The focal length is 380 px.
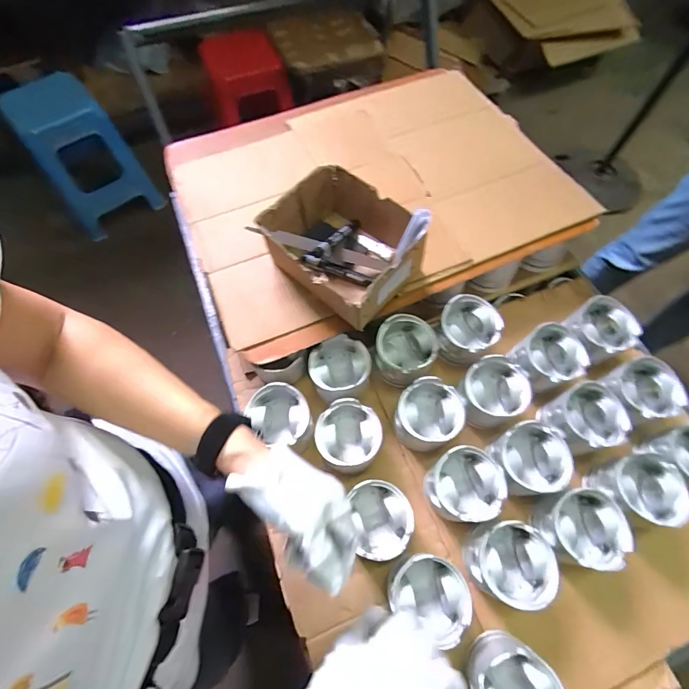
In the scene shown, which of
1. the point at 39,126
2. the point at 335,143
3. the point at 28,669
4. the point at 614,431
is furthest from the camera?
the point at 39,126

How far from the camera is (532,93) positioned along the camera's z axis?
7.016 ft

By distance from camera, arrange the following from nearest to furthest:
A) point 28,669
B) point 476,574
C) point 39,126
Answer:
point 28,669 → point 476,574 → point 39,126

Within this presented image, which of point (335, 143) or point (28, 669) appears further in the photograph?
point (335, 143)

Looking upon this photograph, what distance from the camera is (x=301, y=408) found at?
0.567 metres

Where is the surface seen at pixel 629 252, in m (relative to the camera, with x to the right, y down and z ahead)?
(0.778, -0.252, 1.048)

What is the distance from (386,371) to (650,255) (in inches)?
33.77

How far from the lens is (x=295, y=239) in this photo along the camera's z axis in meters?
0.585

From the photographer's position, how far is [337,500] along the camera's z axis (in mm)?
345

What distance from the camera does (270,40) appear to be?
140.2 centimetres

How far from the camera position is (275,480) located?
1.063 feet

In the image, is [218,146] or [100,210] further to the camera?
[100,210]

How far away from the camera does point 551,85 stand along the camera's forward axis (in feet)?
7.040

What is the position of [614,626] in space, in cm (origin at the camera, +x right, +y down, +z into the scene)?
(36.1, 37.7, 51.4)

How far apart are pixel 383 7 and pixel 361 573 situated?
1.639 m

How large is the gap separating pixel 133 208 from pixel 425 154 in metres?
1.433

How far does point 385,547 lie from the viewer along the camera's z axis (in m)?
0.522

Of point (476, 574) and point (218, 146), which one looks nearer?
point (476, 574)

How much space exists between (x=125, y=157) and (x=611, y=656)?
1867 mm

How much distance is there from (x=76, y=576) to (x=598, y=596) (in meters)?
0.634

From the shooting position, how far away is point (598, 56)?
2098 mm

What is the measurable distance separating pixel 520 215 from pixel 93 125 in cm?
151.2

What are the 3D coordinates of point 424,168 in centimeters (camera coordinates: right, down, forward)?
(14.7, -32.4, 70.7)
